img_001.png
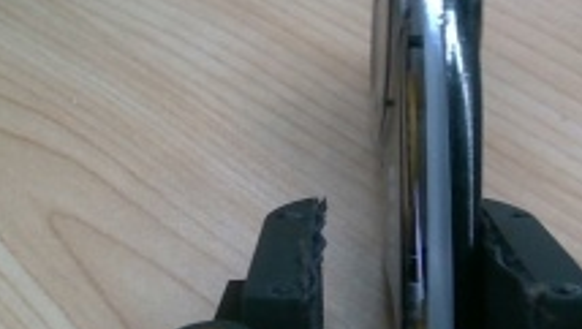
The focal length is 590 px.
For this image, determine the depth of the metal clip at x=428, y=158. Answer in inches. 3.3in
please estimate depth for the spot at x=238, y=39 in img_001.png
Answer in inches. 6.4in
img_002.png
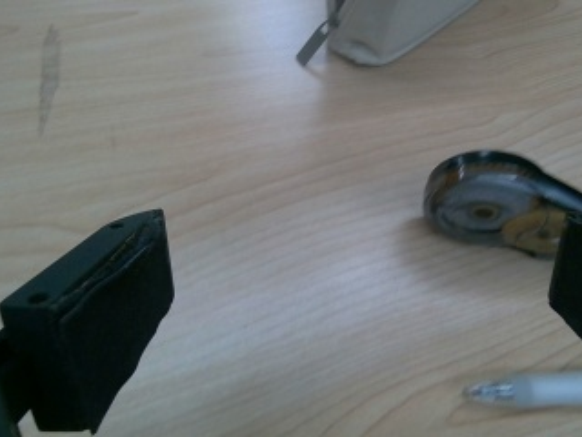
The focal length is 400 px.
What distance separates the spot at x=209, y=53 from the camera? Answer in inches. 9.5in
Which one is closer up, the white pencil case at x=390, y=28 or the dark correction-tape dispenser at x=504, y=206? the dark correction-tape dispenser
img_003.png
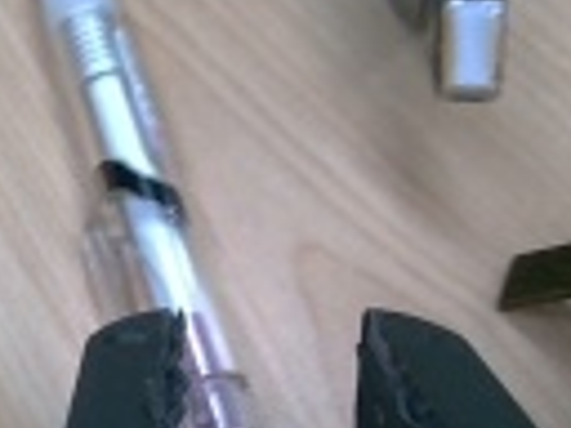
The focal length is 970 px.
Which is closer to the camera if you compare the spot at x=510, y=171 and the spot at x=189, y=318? the spot at x=189, y=318
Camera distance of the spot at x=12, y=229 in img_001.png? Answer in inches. 5.0in
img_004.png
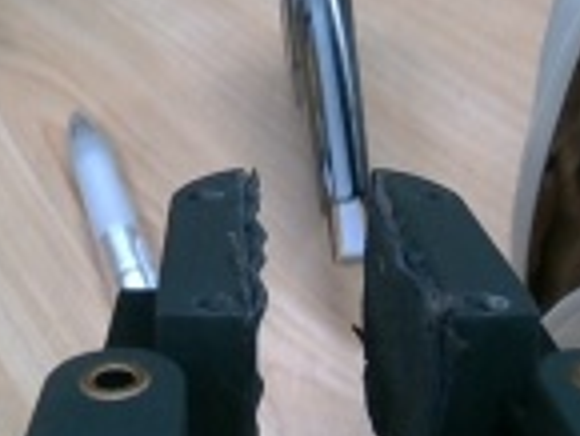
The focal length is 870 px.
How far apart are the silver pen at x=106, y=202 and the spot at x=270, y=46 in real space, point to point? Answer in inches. 3.4in
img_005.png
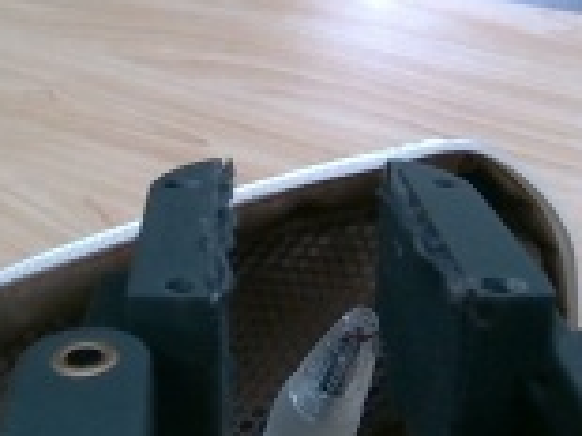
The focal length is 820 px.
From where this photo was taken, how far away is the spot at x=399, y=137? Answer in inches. 14.6in
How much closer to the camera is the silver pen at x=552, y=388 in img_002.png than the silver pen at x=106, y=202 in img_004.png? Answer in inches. 3.3in
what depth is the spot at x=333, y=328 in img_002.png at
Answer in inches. 6.2in
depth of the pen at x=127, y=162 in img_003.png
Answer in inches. 5.7in
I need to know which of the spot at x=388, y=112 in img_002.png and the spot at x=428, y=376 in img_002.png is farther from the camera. the spot at x=388, y=112 in img_002.png
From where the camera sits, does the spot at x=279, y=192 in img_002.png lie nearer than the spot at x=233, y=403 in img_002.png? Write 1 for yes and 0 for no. 0
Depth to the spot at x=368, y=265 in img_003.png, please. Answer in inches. 5.6in
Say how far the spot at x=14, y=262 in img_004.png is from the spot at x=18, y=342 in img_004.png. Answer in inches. 1.0in
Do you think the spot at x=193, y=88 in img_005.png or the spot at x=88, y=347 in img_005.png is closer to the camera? the spot at x=88, y=347 in img_005.png
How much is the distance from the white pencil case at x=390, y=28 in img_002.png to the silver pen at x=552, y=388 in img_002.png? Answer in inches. 7.6in
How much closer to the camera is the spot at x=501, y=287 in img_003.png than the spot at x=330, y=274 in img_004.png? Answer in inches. 2.8in
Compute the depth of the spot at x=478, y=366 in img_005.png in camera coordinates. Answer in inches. 3.1in
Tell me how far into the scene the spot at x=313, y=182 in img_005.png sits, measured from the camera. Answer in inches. 6.6in
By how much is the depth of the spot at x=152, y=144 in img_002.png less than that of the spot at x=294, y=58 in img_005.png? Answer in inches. 8.8in
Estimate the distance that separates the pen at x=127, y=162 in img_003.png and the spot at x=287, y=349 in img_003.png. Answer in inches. 1.5in
